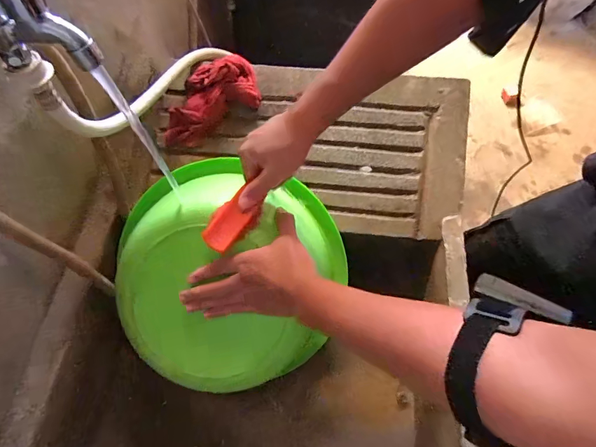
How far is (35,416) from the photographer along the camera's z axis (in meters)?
0.52

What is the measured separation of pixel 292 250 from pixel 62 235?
1.163ft

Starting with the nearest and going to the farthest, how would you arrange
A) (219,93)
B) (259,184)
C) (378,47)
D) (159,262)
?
(378,47), (259,184), (159,262), (219,93)

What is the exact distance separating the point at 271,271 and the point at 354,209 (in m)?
0.22

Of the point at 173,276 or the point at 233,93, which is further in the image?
the point at 233,93

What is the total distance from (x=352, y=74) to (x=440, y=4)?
3.95 inches

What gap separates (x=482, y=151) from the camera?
1.56 metres

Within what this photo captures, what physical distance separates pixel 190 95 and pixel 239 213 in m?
0.28

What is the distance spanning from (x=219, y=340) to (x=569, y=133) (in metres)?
1.70

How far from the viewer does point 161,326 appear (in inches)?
20.24

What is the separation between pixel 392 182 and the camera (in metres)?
0.63

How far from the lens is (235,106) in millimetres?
619

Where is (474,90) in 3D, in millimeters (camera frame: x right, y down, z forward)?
(728, -554, 1593)

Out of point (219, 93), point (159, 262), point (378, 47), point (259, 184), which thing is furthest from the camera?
point (219, 93)

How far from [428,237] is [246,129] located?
1.142ft

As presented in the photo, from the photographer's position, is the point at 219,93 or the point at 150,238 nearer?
the point at 150,238

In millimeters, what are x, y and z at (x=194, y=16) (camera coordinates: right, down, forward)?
(-273, -544, 955)

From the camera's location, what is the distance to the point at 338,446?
0.65 meters

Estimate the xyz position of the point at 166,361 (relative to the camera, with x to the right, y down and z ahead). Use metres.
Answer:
(-0.179, 0.186, 0.518)

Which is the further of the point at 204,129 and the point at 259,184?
the point at 204,129

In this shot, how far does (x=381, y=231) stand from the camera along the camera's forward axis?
2.066 ft

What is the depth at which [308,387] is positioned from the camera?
698 millimetres

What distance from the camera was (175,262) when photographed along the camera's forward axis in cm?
50.6
